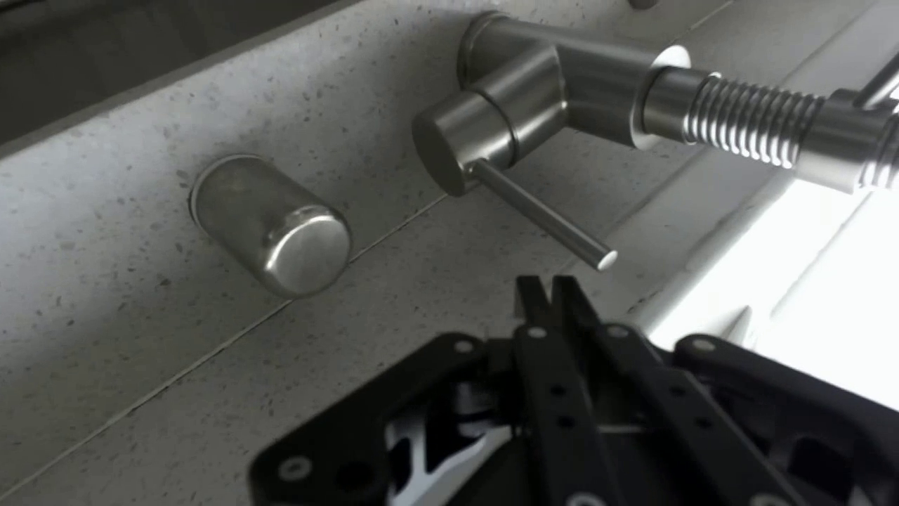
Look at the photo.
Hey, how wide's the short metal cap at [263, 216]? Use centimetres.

Somewhere near 3.9 cm.

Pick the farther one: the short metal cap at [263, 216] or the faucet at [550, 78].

The faucet is the farther one.

